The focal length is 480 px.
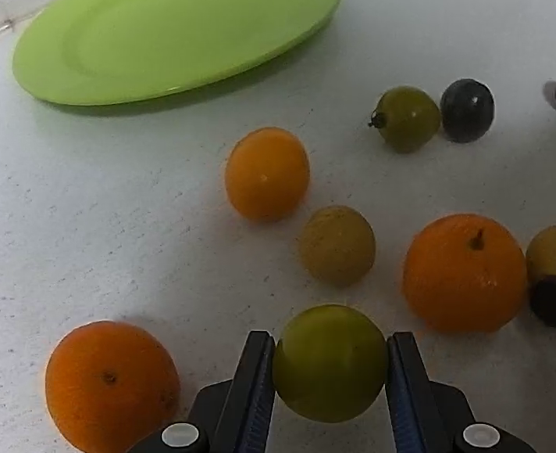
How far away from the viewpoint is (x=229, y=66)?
8.85 inches

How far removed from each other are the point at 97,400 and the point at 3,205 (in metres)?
0.141

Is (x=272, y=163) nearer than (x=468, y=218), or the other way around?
(x=468, y=218)

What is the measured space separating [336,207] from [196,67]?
12.8cm

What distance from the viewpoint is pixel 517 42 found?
0.837 ft

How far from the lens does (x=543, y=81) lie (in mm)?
229

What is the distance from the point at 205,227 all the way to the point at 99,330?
0.230 ft

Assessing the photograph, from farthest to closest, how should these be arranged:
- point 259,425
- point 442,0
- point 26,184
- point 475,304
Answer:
1. point 442,0
2. point 26,184
3. point 475,304
4. point 259,425

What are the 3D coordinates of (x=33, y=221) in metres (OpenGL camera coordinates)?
(-0.113, 0.002, -0.201)

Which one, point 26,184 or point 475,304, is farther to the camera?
point 26,184

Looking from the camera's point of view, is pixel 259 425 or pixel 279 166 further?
pixel 279 166

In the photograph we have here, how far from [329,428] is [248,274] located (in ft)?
0.205

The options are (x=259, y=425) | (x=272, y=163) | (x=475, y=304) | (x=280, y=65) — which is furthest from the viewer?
(x=280, y=65)

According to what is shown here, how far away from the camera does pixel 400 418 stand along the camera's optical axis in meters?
0.092

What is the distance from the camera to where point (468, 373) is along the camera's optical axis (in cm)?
14.0

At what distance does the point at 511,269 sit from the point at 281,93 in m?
0.150

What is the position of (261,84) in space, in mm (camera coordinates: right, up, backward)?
(-10, 74, -243)

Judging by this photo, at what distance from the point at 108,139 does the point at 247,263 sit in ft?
0.352

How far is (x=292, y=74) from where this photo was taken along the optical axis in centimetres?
24.6

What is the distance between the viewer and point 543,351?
14.0 cm

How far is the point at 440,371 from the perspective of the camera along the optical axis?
142mm

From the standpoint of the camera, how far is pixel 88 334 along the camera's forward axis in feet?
0.415

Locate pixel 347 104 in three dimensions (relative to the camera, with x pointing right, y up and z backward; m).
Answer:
(0.033, 0.059, -0.226)
